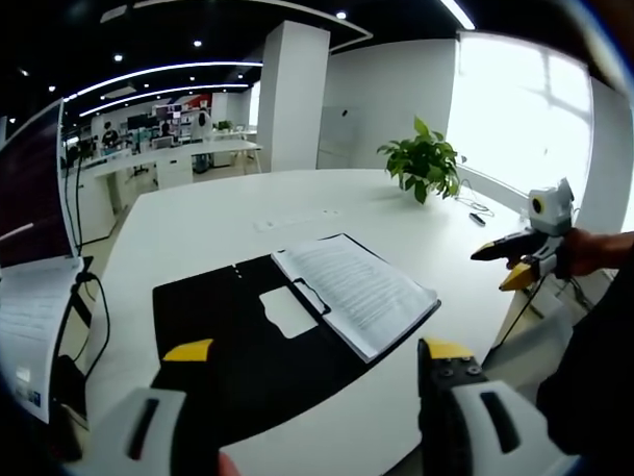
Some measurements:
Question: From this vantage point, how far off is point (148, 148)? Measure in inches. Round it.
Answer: ~147in

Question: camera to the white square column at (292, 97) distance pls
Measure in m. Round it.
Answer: ~2.46m

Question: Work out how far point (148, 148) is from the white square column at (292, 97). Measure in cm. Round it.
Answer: ~387cm

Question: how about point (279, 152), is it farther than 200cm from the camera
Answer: yes

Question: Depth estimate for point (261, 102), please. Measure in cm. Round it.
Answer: ~266cm

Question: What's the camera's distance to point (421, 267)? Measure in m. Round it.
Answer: ~0.49m

